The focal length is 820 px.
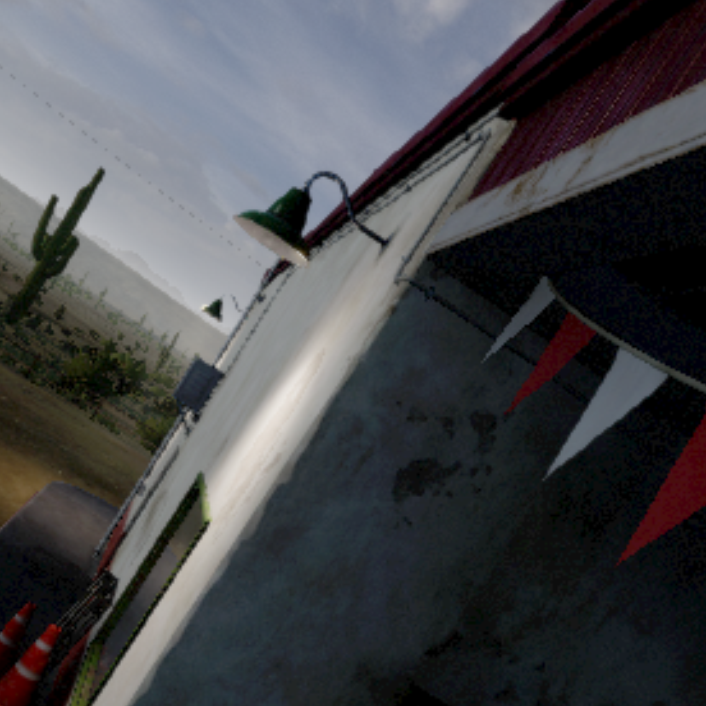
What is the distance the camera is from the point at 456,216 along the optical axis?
331cm

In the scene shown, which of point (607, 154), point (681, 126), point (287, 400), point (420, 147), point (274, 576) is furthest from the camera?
point (420, 147)

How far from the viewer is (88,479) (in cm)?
1568

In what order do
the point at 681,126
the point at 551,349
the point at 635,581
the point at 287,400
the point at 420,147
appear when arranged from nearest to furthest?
the point at 681,126
the point at 551,349
the point at 635,581
the point at 287,400
the point at 420,147

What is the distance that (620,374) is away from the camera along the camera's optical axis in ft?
7.41

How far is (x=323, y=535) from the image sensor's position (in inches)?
132

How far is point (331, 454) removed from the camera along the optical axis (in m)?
3.35

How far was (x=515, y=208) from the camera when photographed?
262 centimetres

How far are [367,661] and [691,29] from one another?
241 cm

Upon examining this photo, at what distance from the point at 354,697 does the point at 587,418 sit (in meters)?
1.80

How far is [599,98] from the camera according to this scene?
2648 millimetres

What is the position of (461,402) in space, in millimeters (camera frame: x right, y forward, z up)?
(413, 3455, -225)

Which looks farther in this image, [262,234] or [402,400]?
[262,234]

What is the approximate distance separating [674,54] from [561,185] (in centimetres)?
35

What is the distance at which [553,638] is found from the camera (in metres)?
3.55

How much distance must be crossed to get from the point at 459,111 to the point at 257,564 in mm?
2443

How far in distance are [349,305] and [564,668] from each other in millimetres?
2002

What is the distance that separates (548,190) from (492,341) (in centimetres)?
112

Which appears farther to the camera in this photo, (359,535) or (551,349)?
(359,535)

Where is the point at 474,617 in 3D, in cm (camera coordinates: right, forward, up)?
(50, 348, -113)

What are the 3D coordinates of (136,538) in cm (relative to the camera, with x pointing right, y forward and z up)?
(-213, 770, -183)

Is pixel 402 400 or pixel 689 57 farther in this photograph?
pixel 402 400

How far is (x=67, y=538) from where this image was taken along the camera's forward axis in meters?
11.2
